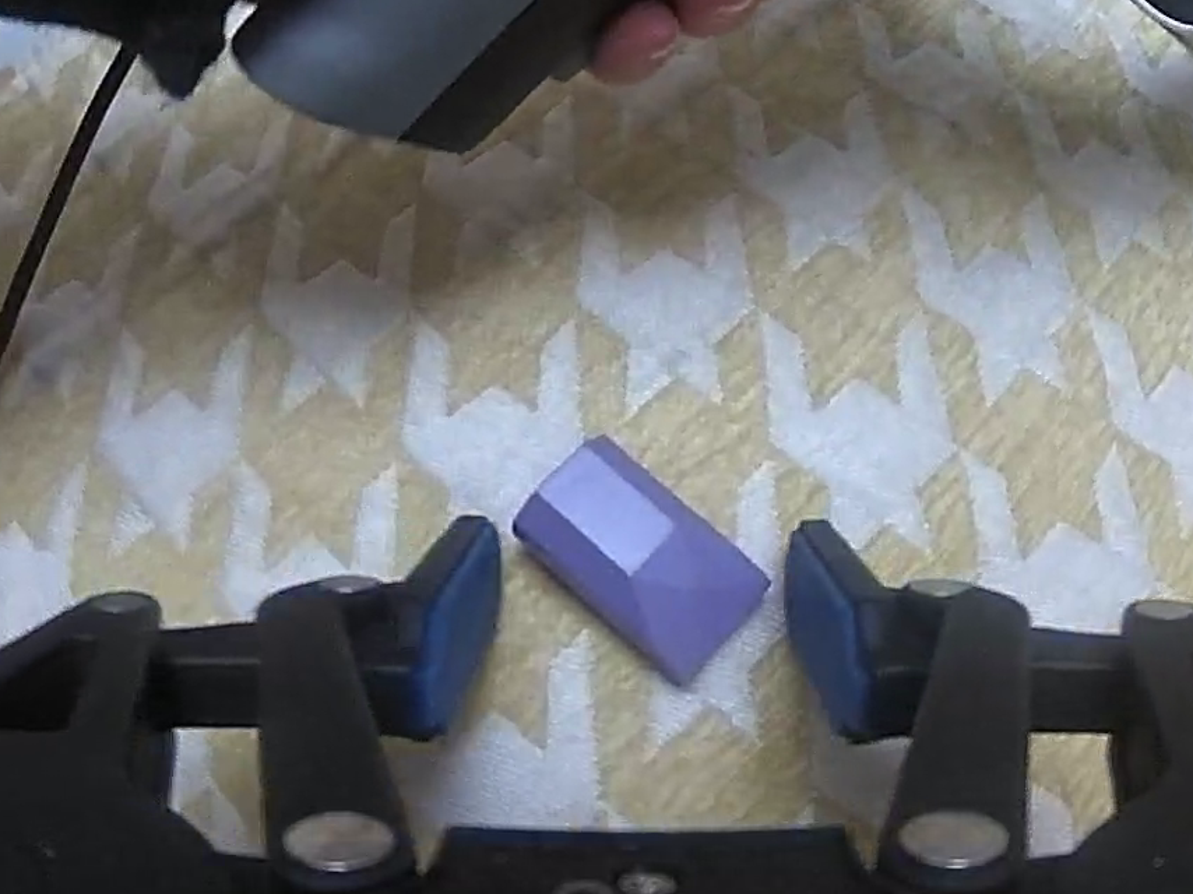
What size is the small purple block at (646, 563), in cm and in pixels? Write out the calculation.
Real size ~ 3.8 cm
Endpoints: (547, 476), (730, 636)
Size in the image = sqrt((730 - 547)**2 + (636 - 476)**2) = 243 px
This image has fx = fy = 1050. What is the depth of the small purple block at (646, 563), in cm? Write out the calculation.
Depth = focal length * real size / size in the image = 1050 * 3.8 / 243 = 16.4 cm
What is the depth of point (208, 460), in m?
0.182
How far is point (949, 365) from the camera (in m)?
0.190
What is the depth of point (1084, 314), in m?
0.195
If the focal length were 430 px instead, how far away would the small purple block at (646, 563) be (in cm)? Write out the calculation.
Depth = focal length * real size / size in the image = 430 * 3.8 / 243 = 6.7 cm
